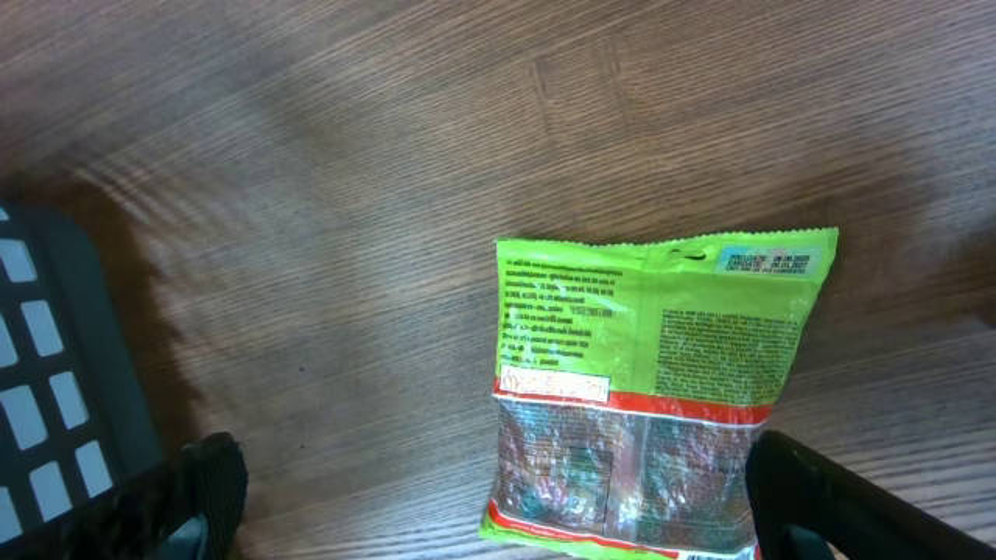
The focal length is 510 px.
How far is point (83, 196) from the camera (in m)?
0.282
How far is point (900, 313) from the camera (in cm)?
23.3
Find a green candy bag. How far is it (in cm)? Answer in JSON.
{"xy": [654, 388], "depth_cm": 22.2}
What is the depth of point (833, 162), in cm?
22.9
